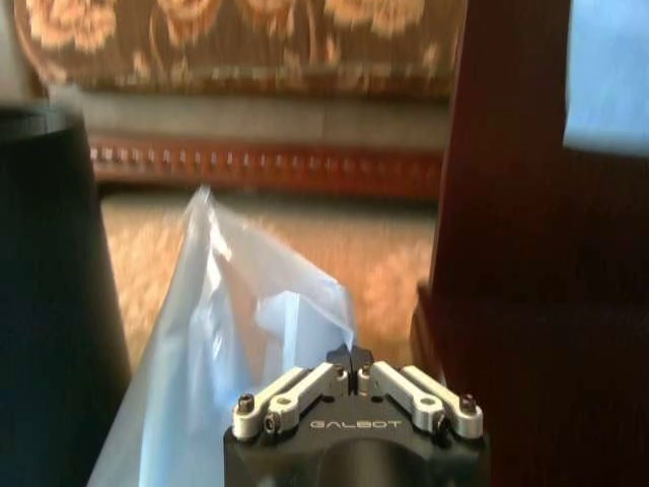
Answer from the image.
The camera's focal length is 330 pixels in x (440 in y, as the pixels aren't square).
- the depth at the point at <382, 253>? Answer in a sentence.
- Judging by eye, the point at <382, 253> is 0.711 meters from the camera.
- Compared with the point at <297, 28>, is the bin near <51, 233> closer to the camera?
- Yes
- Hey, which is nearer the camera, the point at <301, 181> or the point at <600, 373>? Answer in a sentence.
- Comparing the point at <301, 181> with the point at <600, 373>, the nearer to the camera is the point at <600, 373>.
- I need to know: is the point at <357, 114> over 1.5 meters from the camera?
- No
